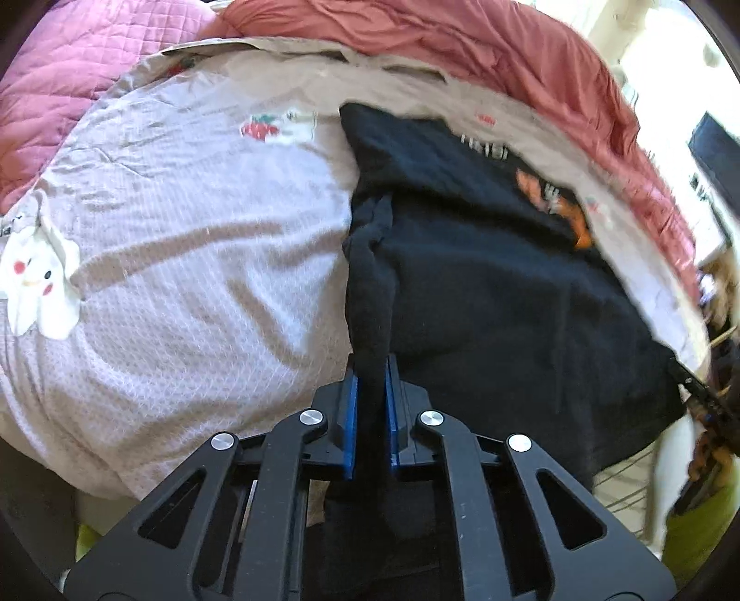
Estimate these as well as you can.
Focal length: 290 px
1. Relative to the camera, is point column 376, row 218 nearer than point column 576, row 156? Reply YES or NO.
YES
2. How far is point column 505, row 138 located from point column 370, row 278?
The actual distance between point column 505, row 138 and point column 370, row 278 is close to 48.1 centimetres.
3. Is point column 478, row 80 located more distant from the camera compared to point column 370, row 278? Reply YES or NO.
YES
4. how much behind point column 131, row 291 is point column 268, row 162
The depth of point column 268, row 162 exceeds that of point column 131, row 291 by 9.8 centimetres.
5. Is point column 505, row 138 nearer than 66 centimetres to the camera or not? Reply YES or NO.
YES
